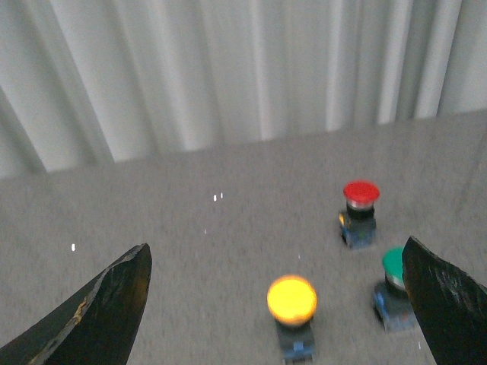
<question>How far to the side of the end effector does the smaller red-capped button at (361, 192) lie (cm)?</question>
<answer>From here, 11.7 cm to the right.</answer>
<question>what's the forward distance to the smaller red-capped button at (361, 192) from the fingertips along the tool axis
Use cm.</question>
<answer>The smaller red-capped button at (361, 192) is 20.1 cm ahead.</answer>
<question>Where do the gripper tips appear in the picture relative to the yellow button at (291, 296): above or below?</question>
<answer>The gripper tips appear above the yellow button at (291, 296) in the picture.</answer>
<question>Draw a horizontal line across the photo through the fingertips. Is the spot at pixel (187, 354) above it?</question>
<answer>No.</answer>
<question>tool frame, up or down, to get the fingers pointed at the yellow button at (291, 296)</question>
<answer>To aim directly at the yellow button at (291, 296), the end effector must shift, in its own frame, down.</answer>
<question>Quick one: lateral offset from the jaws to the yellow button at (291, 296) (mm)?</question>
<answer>Approximately 27 mm to the right.</answer>
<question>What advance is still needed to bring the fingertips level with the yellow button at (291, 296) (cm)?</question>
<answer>Around 8.2 cm to go.</answer>
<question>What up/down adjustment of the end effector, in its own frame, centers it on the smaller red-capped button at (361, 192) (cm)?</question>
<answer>In the gripper frame, the vertical correction needed to align with the smaller red-capped button at (361, 192) is 10.1 cm down.</answer>
